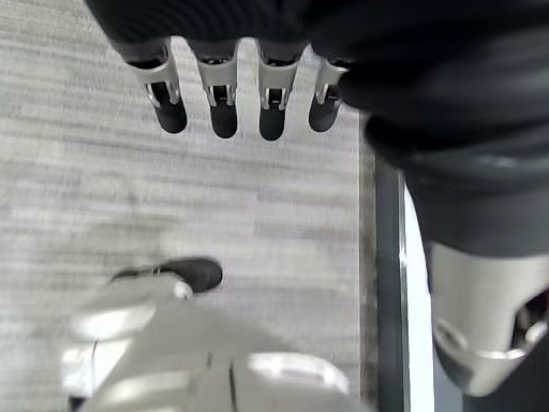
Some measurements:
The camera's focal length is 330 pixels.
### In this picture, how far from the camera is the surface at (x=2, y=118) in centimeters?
Roughly 54.9 centimeters

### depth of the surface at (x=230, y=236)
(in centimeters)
Roughly 62.4 centimeters

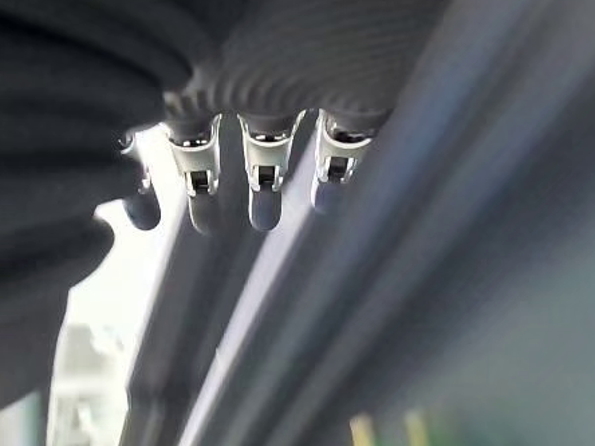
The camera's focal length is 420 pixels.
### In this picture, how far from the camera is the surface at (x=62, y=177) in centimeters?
Roughly 6.2 centimeters

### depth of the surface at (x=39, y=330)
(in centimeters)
Roughly 8.4 centimeters

